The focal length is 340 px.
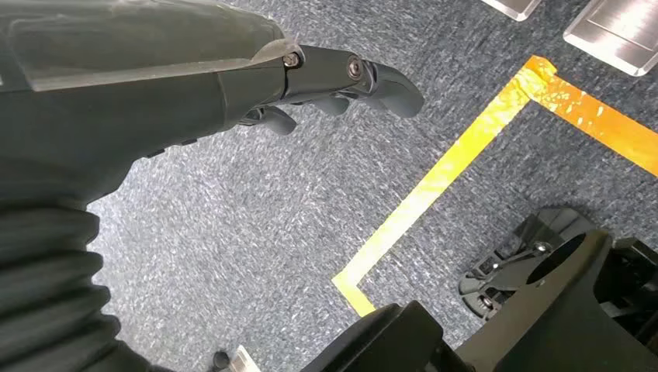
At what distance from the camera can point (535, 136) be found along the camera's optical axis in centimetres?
33.9

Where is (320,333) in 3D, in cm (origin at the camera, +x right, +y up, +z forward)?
(-1.3, -21.9, 50.6)

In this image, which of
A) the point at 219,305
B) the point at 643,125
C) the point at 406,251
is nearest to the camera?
the point at 643,125

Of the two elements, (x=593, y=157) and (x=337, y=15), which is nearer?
(x=593, y=157)

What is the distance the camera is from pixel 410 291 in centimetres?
42.7

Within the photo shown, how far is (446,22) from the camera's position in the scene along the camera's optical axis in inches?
14.66

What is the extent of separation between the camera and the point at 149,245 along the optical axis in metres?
0.749

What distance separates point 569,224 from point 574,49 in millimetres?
167

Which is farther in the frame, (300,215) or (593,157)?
(300,215)

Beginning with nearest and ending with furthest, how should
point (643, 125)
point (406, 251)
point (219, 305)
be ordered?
point (643, 125)
point (406, 251)
point (219, 305)

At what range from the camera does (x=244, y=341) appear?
59.8 centimetres

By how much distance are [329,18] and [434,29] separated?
14.8 centimetres

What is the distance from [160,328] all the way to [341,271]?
0.520 metres

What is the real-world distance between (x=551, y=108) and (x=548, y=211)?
102 mm

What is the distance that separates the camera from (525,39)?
334 millimetres

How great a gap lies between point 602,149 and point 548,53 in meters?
0.106

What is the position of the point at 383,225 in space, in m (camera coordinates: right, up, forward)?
(0.071, -0.047, 0.438)

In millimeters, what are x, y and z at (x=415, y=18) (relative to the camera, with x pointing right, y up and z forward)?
(101, 198, 389)

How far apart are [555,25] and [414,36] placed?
0.140 m

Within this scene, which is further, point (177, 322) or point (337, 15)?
point (177, 322)

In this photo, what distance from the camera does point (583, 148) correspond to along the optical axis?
319mm

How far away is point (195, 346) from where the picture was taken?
68.1cm

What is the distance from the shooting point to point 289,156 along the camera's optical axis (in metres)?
0.510
